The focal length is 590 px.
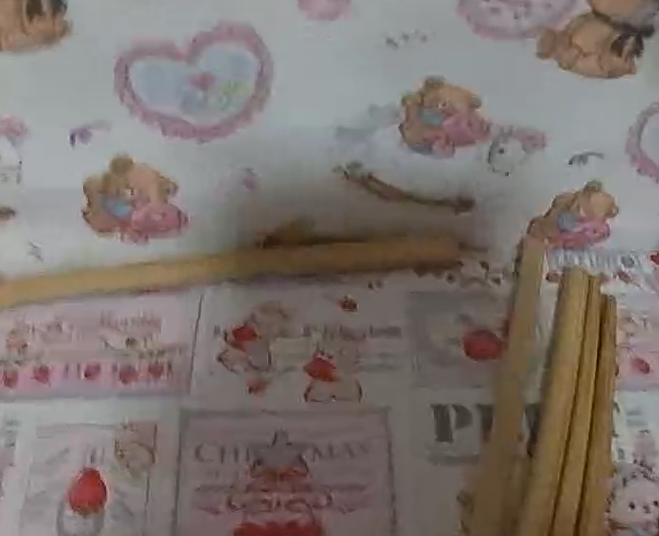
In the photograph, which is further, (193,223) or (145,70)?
(193,223)

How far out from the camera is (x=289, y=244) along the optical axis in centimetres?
17.4

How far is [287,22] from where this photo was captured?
0.12 m

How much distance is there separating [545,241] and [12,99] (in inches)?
6.18

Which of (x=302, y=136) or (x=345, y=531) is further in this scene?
(x=302, y=136)

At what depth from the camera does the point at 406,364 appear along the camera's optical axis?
0.15 meters

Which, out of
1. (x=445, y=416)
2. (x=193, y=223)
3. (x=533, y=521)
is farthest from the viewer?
(x=193, y=223)

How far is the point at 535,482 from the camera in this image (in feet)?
0.41

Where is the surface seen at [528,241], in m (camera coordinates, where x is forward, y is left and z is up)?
(0.179, -0.062, 0.010)

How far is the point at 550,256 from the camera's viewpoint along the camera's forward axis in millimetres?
180

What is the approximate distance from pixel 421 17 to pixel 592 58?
0.143 ft

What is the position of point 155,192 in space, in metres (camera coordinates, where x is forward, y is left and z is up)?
(0.154, 0.047, 0.022)

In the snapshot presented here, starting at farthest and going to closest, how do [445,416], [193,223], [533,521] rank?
[193,223]
[445,416]
[533,521]

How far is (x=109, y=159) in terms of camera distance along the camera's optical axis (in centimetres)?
14.4

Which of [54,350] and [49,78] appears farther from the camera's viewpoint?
[54,350]

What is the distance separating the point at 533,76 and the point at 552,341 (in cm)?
7.5

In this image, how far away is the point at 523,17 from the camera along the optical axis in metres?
0.12

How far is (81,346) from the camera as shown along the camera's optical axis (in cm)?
16.0

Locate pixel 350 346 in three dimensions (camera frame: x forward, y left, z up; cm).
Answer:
(15.8, -0.6, -2.1)

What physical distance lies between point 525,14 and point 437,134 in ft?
0.13

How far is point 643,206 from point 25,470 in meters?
0.20

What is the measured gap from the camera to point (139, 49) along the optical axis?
0.12m

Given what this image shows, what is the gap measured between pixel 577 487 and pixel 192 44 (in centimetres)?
13.6
